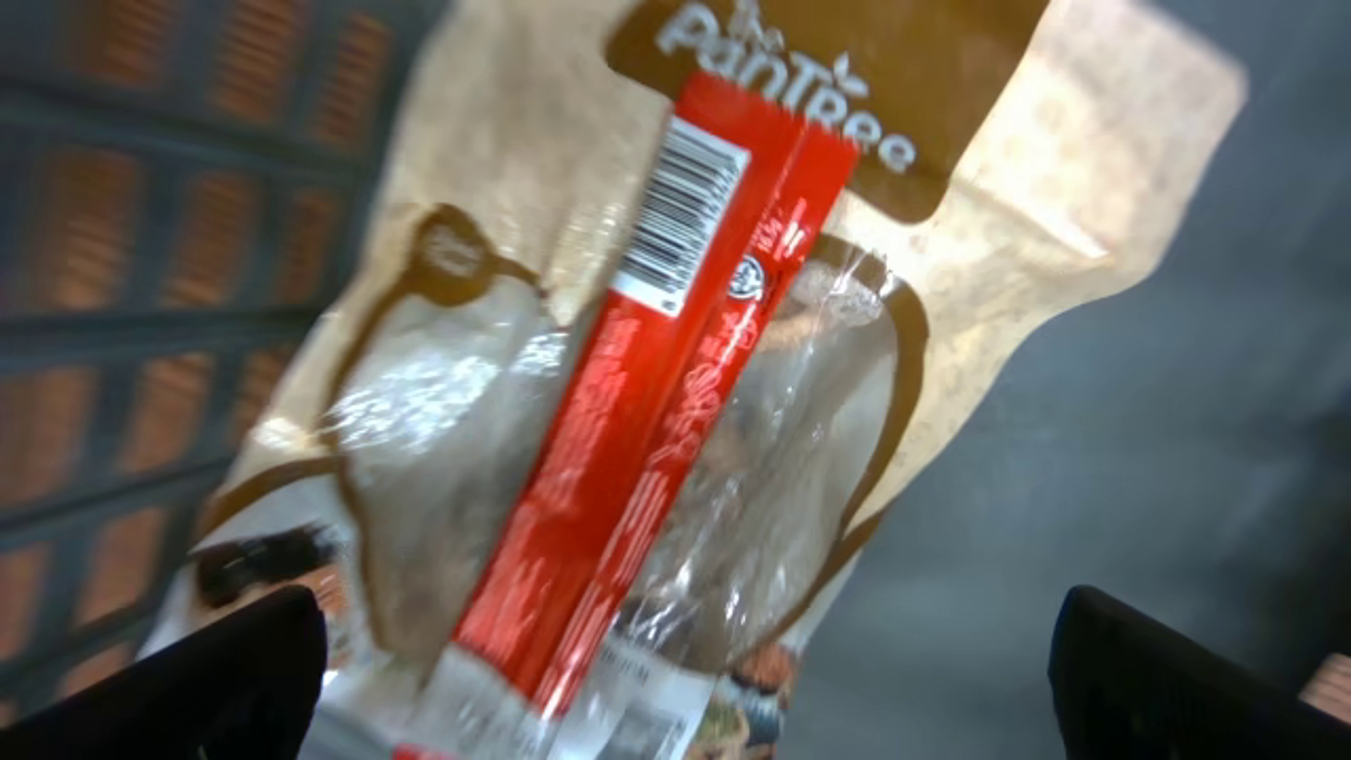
1. For a 1in opening, is the barcode near column 701, row 161 narrow enough? Return a boolean.
True
2. How far is the barcode near column 701, row 161 from where the picture was taken? (Unit: inches) A rough figure will do. Leave out the unit.
5
